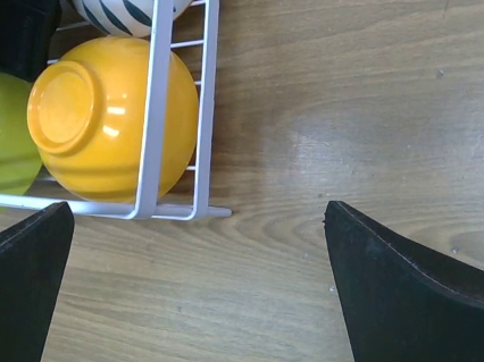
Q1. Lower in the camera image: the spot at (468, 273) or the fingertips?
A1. the spot at (468, 273)

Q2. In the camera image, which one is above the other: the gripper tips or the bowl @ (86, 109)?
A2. the bowl @ (86, 109)

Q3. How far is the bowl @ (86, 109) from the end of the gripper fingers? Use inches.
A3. 4.6 inches

